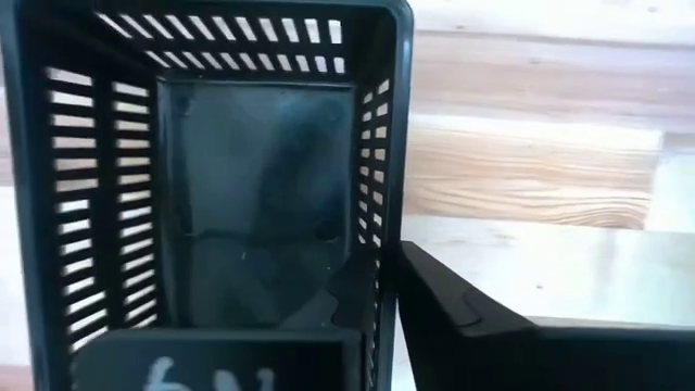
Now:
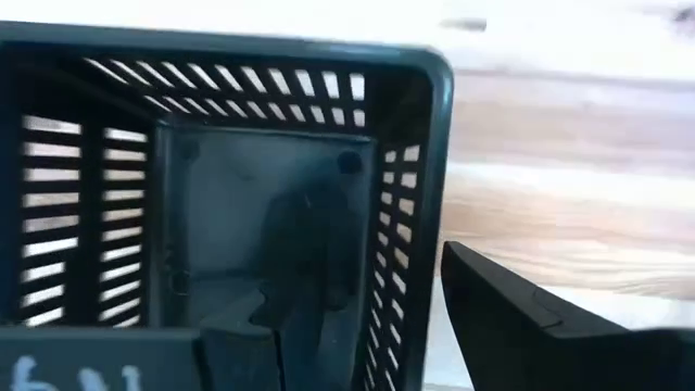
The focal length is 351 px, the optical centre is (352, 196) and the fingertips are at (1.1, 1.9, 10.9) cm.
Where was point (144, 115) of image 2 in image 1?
[146, 72]
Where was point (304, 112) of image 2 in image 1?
[290, 61]
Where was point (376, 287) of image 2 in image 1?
[359, 230]
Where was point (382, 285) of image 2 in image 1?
[365, 226]
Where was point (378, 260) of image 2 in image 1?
[360, 206]
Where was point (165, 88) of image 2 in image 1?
[165, 41]
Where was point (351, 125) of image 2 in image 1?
[332, 72]
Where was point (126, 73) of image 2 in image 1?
[131, 27]
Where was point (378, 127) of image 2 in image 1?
[356, 73]
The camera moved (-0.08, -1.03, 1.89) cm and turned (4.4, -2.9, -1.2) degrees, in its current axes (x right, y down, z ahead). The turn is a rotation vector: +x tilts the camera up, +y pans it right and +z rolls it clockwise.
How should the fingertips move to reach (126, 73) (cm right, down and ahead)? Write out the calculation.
Match in image 1: (131, 27)
Lens distortion: small
Without the rotation = (131, 27) rotated by (-4.4, 2.9, 1.2) degrees = (165, 59)
Disparity in x = 165 - 126 = 39 px
Pixels from centre = 165 - 352 = -187 px
Depth = (focal length * move right - pixels from centre * move ahead) / disparity = (351 * (-0.08) - (-187) * 1.89) / 39 = (-28.08 - (-353.43)) / 39 = 325.35 / 39 = 8.3 cm
Right of the camera = (x - centre x) * depth / focal length = (126 - 352) * 8.3 / 351 = -5.3 cm
Down from the camera = (y - centre y) * depth / focal length = (73 - 196) * 8.3 / 351 = -2.9 cm
From the fingertips = (right, down, depth) - fingertips = (-5.3, -2.9, 8.3) - (1.1, 1.9, 10.9) = (-6.4, -4.8, -2.6) cm
Would the fingertips close on that exact spot? no
